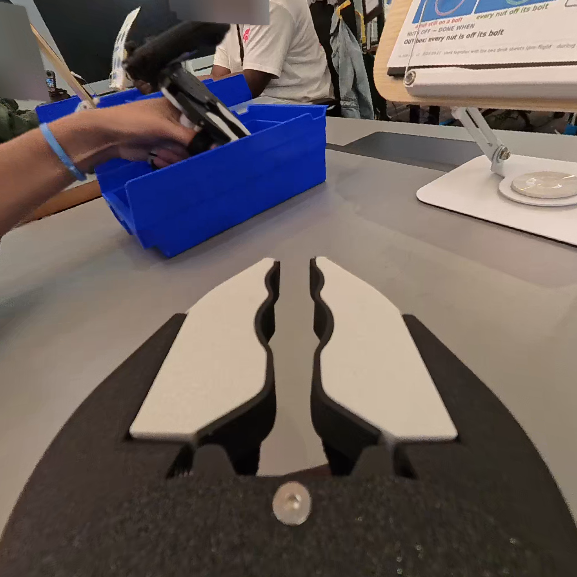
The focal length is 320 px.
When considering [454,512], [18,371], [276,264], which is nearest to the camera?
[454,512]

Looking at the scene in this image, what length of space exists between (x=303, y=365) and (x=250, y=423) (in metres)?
0.162

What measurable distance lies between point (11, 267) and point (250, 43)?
3.536ft

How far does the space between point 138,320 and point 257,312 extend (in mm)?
255

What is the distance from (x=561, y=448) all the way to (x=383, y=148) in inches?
20.24

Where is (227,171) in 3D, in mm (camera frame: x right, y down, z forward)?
(-72, -140, 377)

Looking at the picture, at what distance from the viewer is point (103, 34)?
301.7 centimetres

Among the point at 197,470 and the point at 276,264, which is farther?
the point at 276,264

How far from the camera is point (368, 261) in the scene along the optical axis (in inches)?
12.14

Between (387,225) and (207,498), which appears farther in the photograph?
(387,225)

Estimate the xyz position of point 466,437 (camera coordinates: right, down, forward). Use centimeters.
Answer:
(3.5, 2.9, 6.2)

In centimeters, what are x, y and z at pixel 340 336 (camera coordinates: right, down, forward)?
(1.4, 1.3, 8.7)

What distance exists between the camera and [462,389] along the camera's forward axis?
71mm

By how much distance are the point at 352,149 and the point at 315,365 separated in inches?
22.95

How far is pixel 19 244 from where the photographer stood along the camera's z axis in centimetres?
54.0

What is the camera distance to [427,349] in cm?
8.2

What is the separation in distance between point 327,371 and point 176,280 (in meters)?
0.309

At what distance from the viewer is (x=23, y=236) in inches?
22.11

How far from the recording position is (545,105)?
22.2cm

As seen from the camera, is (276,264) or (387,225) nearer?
(276,264)

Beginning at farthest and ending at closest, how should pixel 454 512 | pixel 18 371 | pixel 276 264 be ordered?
pixel 18 371, pixel 276 264, pixel 454 512

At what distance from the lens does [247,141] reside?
1.220 ft

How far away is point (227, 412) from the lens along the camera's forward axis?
0.222 ft
